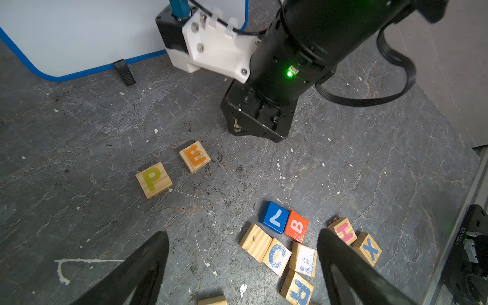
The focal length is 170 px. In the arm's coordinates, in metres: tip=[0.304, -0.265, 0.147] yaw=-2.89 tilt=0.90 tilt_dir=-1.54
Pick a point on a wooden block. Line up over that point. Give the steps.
Wooden block: pixel (153, 178)
Where the gripper would land: (215, 231)
Offset right in the picture ~ -0.078 m
Offset up in the picture ~ 0.055 m
Picture right, in the arm's axes = (cos(yaw), sin(yaw)) = (cos(-2.89), sin(-2.89)) = (-0.969, -0.249)
Picture up, in the arm's axes = (-sin(yaw), cos(yaw)) = (0.249, -0.969)
Move = offset right * picture right + offset up * picture up = -0.078 * (-0.969, -0.249) + 0.055 * (0.249, -0.969) = (0.089, -0.034) m
New position = tip + move = (0.304, -0.265) + (0.089, -0.034) = (0.393, -0.299) m
Distance to move = sqrt(0.089**2 + (-0.034)**2) = 0.095 m
Lined up to begin with (within 0.02 m)? 0.095 >= 0.02, so no
